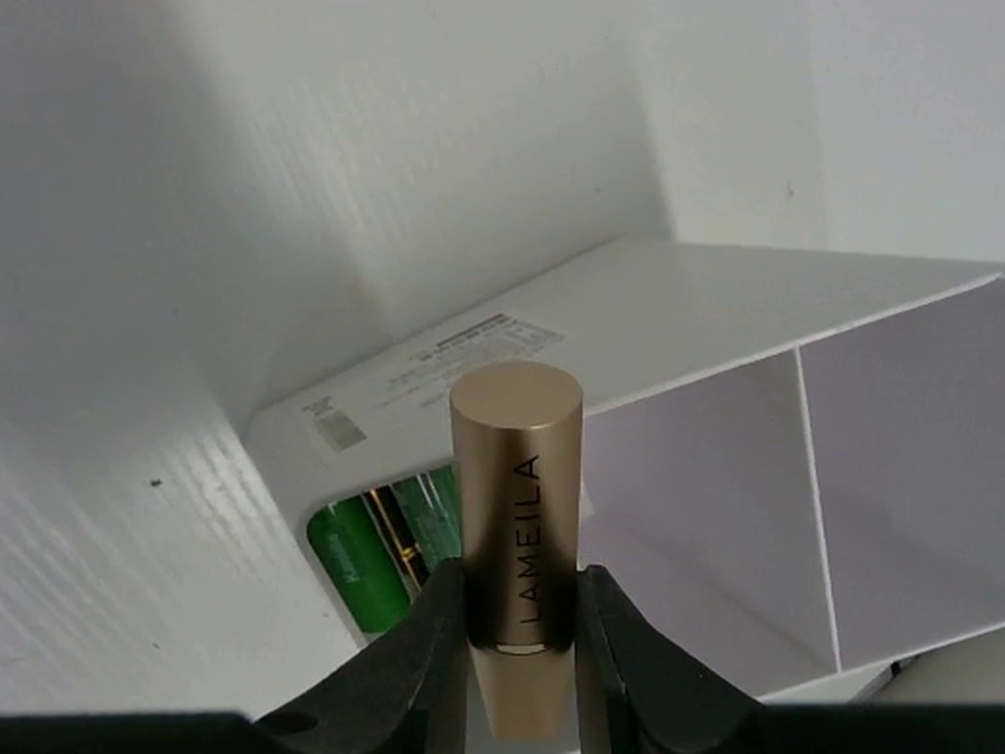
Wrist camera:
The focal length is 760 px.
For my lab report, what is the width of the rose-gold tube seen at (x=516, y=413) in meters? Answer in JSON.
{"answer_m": 0.019}
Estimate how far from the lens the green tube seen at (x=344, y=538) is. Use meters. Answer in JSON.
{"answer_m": 0.167}
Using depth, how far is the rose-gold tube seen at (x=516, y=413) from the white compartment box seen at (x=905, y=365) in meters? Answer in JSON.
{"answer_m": 0.117}
